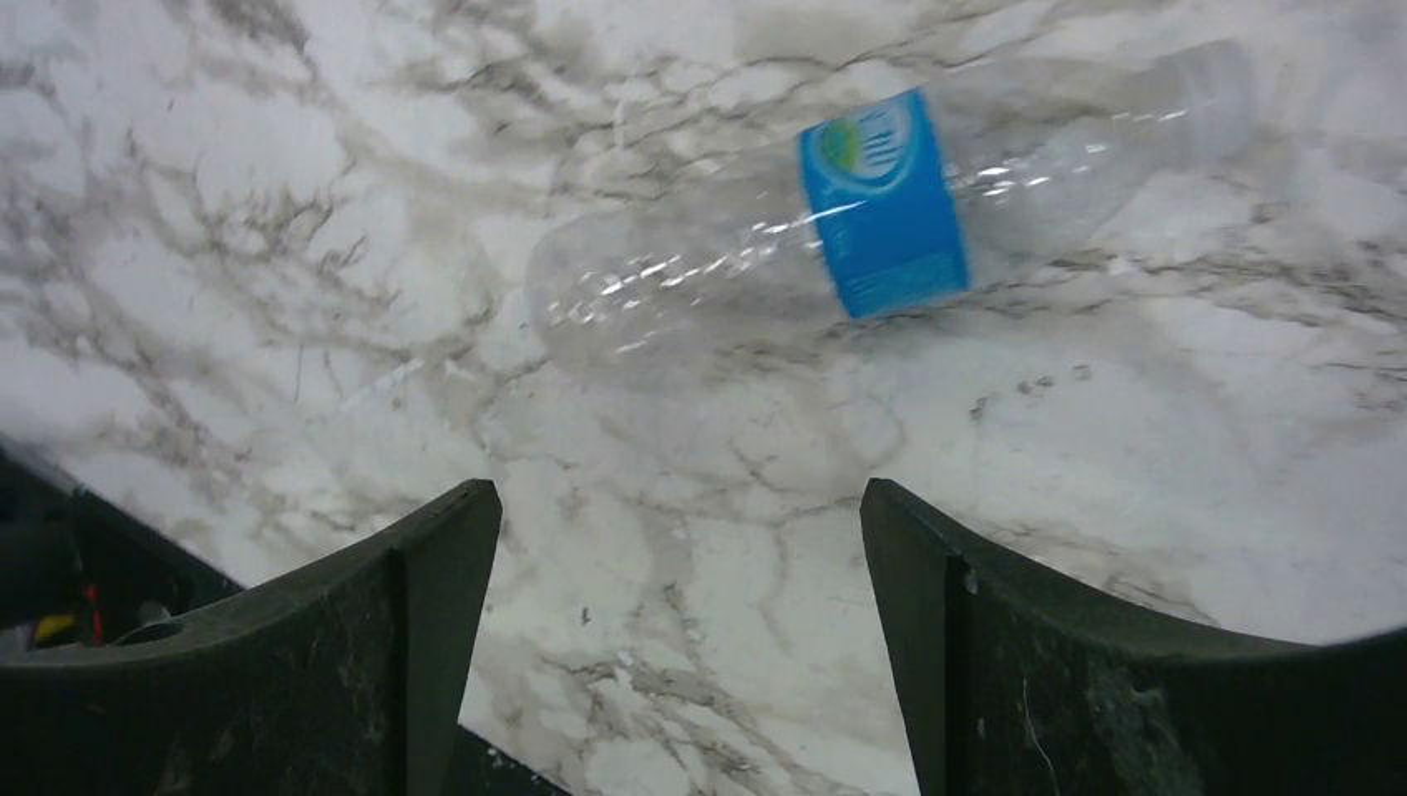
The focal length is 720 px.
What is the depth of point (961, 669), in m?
0.093
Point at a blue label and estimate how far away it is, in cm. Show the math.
Pixel: (871, 161)
Edge pixels: (854, 111), (912, 303)
Span in the image = √((912 - 854)² + (303 - 111)²) = 201 px
Physical span ≈ 5.9 cm
Depth = focal length · physical span / span in the image = 720 · 5.9 / 201 = 21.1 cm
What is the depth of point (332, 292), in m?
0.356
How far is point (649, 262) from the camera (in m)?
0.296
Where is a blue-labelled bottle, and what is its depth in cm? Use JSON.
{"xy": [929, 194], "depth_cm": 19.6}
